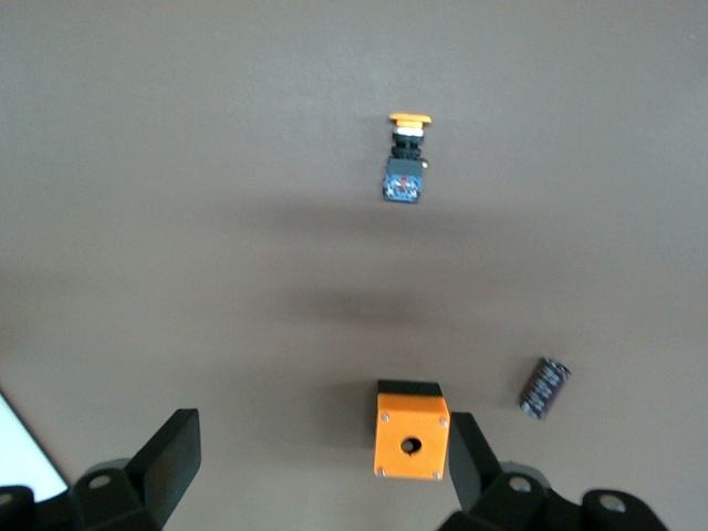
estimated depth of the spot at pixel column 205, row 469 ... 0.529 m
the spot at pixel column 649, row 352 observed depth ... 0.473 m
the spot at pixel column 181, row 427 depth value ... 0.134 m
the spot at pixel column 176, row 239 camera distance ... 0.452 m
